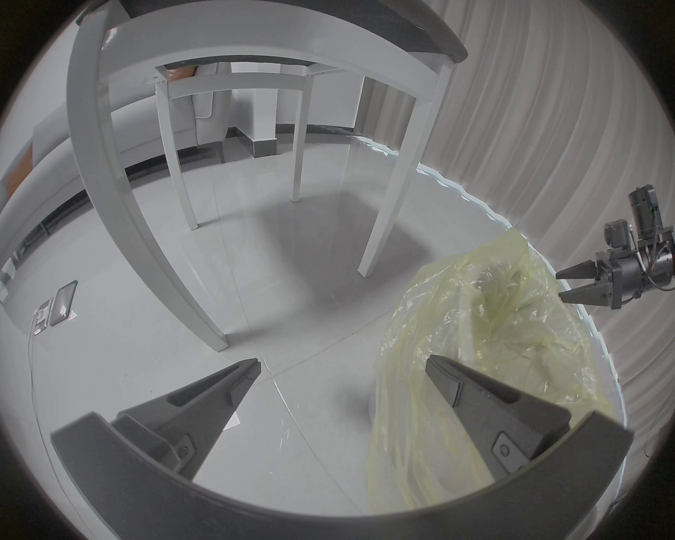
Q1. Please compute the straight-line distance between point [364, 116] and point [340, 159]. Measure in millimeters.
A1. About 1096 mm

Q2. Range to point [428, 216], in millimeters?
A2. About 710 mm

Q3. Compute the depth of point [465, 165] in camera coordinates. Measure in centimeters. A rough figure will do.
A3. About 105 cm

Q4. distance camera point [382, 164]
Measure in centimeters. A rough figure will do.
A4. About 114 cm

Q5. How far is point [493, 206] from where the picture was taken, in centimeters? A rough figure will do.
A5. About 98 cm

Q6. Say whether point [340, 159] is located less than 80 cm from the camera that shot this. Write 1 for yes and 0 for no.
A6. 0

